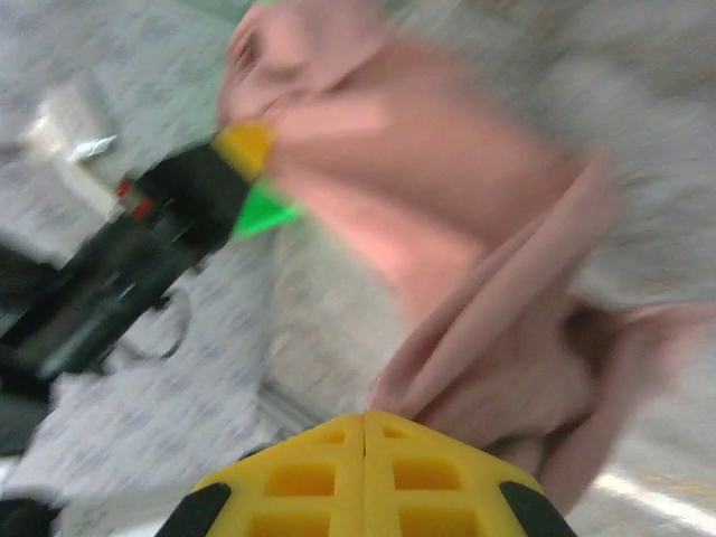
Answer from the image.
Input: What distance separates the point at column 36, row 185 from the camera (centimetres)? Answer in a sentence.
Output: The z-distance from the camera to the point at column 36, row 185 is 67.2 centimetres.
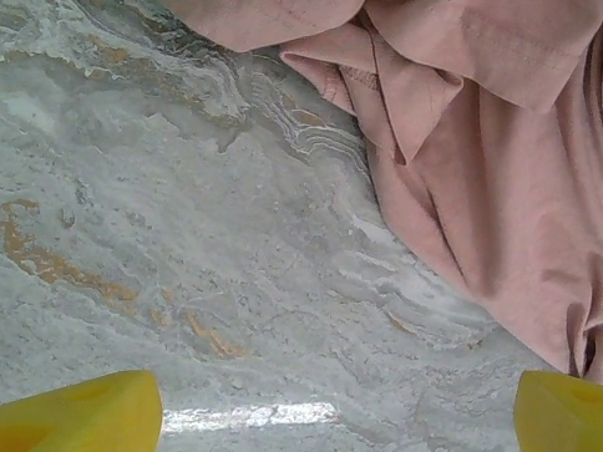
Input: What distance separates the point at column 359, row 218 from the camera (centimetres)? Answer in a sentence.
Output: The z-distance from the camera to the point at column 359, row 218 is 23.5 centimetres.
